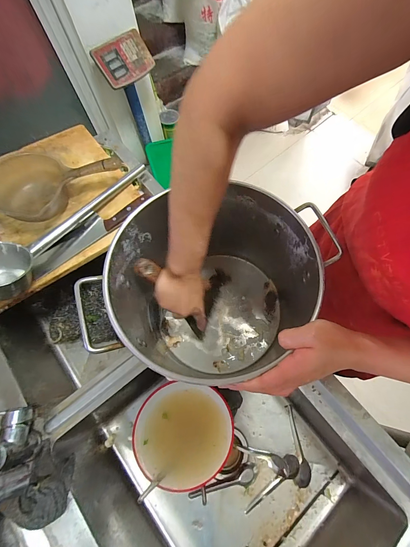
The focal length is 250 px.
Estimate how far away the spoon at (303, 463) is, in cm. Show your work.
Edges: (291, 403), (296, 485)
True span parallel to the image plane ≈ 20.9 cm
Span in pixels = √((296 − 291)² + (485 − 403)²) = 82 px
Distance = focal length × true span / span in pixels = 250 × 20.9 / 82 = 63.7 cm
